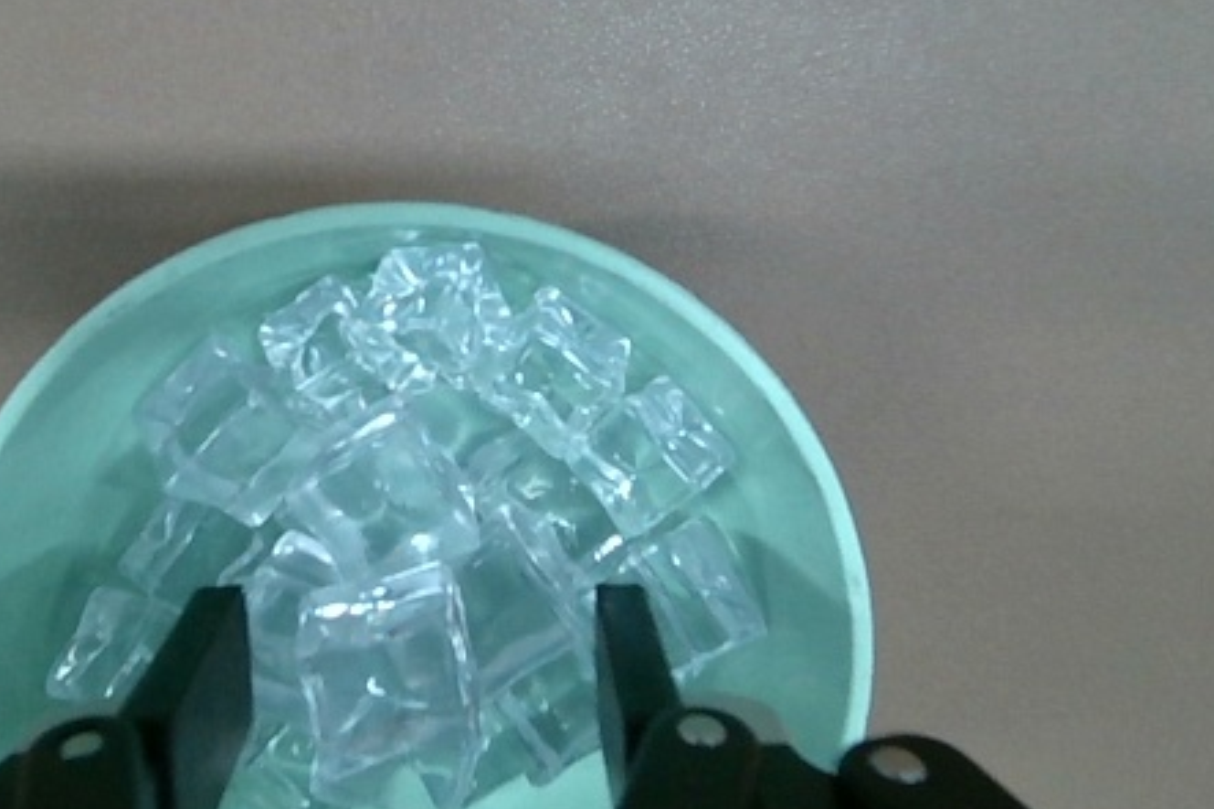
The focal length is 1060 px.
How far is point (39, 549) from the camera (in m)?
0.162
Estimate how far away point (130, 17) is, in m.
0.191
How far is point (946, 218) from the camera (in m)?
0.197
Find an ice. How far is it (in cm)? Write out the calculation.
Pixel: (557, 368)
Edges: (515, 421), (596, 321)
Size in pixels = sqrt((596 - 515)^2 + (421 - 321)^2) = 129 px
Real size: about 2.1 cm
Depth = focal length * real size / size in pixels = 1060 * 2.1 / 129 = 17.3 cm
